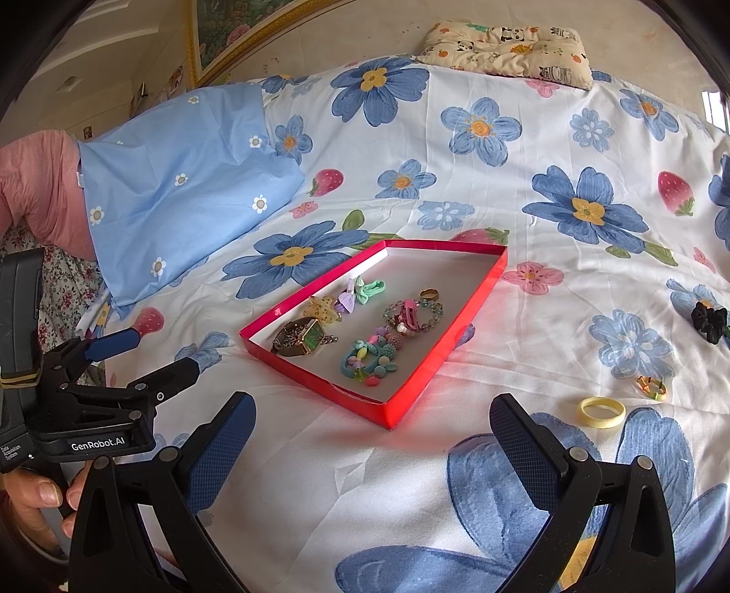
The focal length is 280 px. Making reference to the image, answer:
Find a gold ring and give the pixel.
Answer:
[428,293]

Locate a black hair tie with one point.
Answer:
[707,320]

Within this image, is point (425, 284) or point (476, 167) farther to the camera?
point (476, 167)

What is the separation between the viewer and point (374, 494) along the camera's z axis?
0.431ft

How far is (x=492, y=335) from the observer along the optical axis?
245mm

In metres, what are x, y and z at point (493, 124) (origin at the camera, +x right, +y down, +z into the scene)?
(0.274, -0.418, 0.478)

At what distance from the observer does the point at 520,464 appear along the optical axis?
74 mm

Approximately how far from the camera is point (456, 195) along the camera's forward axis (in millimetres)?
555

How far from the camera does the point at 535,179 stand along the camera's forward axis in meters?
0.48

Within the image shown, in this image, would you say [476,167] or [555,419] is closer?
[555,419]

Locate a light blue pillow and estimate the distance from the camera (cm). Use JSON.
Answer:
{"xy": [183, 183], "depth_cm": 64.5}

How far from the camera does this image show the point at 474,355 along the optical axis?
0.23 metres

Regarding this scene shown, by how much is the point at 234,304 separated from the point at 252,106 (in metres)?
0.80

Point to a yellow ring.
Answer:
[600, 412]

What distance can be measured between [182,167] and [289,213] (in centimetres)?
41.4

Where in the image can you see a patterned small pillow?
(507,43)

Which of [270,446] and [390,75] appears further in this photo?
[390,75]

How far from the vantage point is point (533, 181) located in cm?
48.9

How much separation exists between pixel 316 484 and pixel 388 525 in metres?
0.05

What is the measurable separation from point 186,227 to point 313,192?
37.2cm

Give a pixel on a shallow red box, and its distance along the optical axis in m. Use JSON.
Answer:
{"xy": [437, 360], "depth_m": 0.211}

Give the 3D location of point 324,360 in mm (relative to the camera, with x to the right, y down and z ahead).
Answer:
(-44, 46, 265)

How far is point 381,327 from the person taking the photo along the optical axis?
0.27 metres
